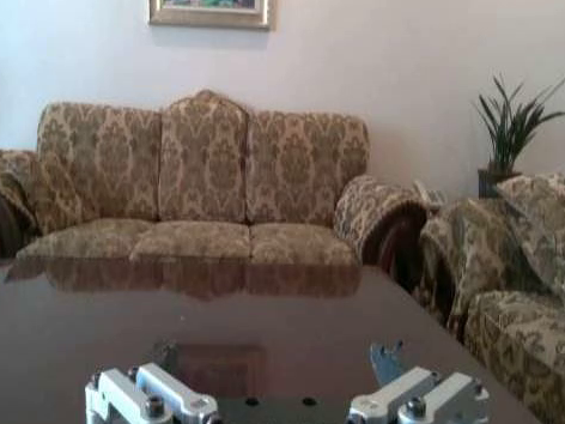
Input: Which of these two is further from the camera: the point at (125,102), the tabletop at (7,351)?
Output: The point at (125,102) is further.
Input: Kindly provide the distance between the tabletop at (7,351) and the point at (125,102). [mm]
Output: approx 2033 mm
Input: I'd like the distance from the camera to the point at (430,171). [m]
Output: About 2.885 m.
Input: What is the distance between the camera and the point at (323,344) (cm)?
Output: Maybe 94.5 cm.
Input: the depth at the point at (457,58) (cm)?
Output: About 281.8 cm.
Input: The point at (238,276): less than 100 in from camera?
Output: yes
